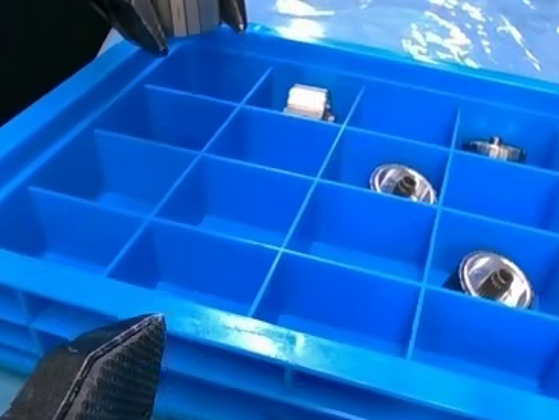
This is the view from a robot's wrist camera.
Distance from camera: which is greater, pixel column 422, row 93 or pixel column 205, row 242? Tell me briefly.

Pixel column 422, row 93 is the more distant one.

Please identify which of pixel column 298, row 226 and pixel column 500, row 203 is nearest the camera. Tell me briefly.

Pixel column 298, row 226 is in front.

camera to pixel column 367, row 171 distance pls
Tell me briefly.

I'd say 11.0 inches.

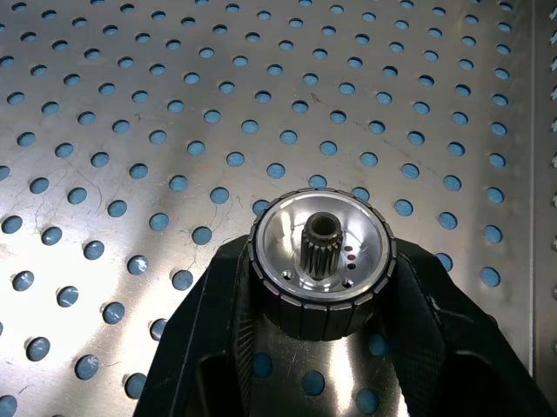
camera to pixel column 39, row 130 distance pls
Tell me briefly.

I'd say 5.3 inches.

